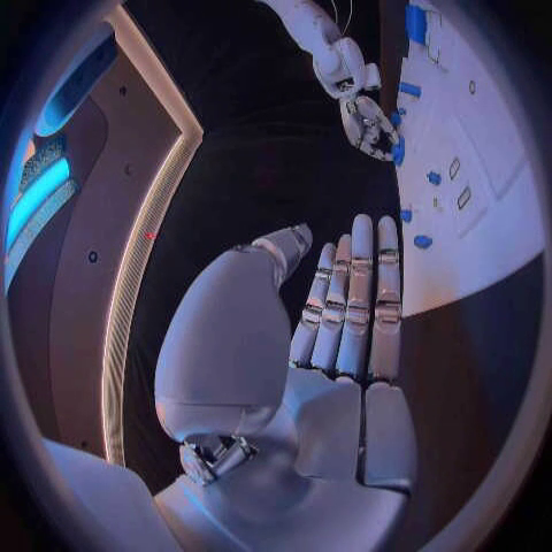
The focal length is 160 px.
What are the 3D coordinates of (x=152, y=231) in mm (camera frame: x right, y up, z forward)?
(-957, 270, 930)

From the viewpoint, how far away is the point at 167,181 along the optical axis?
0.99m

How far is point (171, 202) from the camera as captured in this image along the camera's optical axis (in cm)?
102.1

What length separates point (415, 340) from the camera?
0.19 meters

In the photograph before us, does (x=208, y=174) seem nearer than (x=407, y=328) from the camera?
No

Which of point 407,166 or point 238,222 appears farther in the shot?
point 238,222

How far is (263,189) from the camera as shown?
0.63m

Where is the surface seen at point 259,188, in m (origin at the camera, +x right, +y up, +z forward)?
(-0.086, 0.309, 0.638)

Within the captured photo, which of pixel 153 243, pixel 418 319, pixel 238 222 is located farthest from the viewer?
pixel 153 243

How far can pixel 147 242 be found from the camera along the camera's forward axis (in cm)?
90.3

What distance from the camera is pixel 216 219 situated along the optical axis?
0.71 metres

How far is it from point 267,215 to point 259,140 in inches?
16.97

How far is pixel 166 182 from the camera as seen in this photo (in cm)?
98.4

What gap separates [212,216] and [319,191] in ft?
1.74

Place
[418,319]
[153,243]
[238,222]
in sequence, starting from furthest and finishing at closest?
[153,243] → [238,222] → [418,319]

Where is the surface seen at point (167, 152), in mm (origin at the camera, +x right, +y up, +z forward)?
(-936, 832, 948)

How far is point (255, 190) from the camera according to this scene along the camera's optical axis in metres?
0.65

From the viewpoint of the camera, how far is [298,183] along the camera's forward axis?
552mm

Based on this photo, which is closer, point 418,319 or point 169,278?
point 418,319

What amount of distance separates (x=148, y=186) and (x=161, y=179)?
12.3 cm

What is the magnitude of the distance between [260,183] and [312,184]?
0.786 ft

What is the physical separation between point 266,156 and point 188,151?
3.295 ft

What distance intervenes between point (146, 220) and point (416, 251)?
142.5 cm
